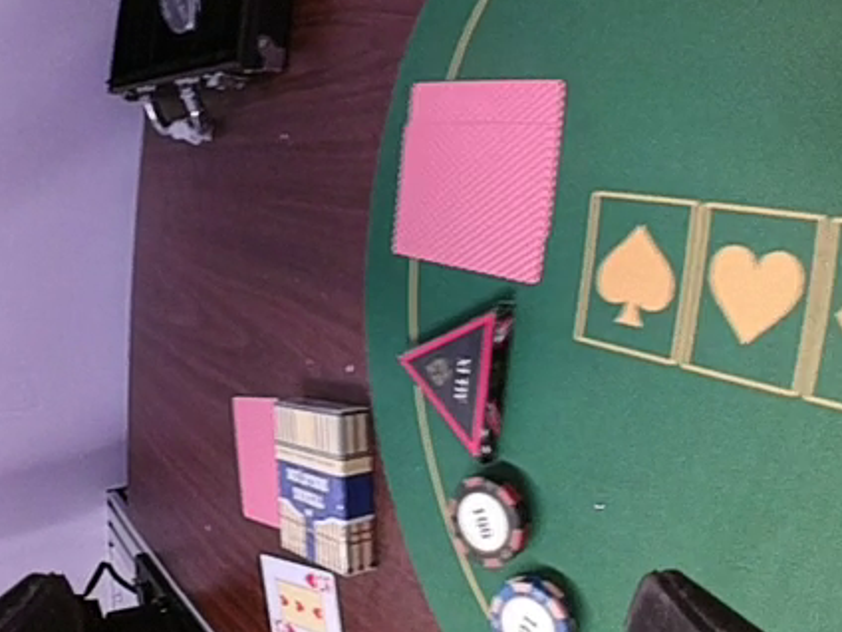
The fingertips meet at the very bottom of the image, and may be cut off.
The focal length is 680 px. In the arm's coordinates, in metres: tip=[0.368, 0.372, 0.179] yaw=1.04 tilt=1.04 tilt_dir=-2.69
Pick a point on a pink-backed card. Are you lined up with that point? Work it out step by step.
Pink-backed card: at (481, 140)
Going straight down, the gripper lands at: (759, 454)
Offset right in the image ≈ -0.114 m
Offset up in the image ≈ 0.123 m
Image right, in the arm's axes = (cos(yaw), sin(yaw)) = (cos(1.04), sin(1.04)) = (0.506, 0.862)
Image up, in the arm's axes = (-sin(yaw), cos(yaw)) = (-0.862, 0.506)
Move = offset right * image right + offset up * image up = -0.114 * (0.506, 0.862) + 0.123 * (-0.862, 0.506) = (-0.164, -0.036) m
Goal = tip + move = (0.368, 0.372) + (-0.164, -0.036) = (0.204, 0.336) m
Length of the move = sqrt((-0.164)^2 + (-0.036)^2) = 0.168 m
Lined up (within 0.02 m)? 0.168 >= 0.02, so no
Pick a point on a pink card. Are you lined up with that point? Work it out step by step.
Pink card: at (251, 410)
Going straight down, the gripper lands at: (759, 454)
Offset right in the image ≈ -0.332 m
Offset up in the image ≈ -0.011 m, after correcting for the viewing angle (in raw pixels, the point is above the landing spot)
Image right, in the arm's axes = (cos(yaw), sin(yaw)) = (cos(1.04), sin(1.04)) = (0.506, 0.862)
Image up, in the arm's axes = (-sin(yaw), cos(yaw)) = (-0.862, 0.506)
Move = offset right * image right + offset up * image up = -0.332 * (0.506, 0.862) + (-0.011) * (-0.862, 0.506) = (-0.159, -0.292) m
Goal = tip + move = (0.368, 0.372) + (-0.159, -0.292) = (0.209, 0.080) m
Length of the move = sqrt((-0.159)^2 + (-0.292)^2) = 0.332 m
Lined up (within 0.02 m)? 0.332 >= 0.02, so no
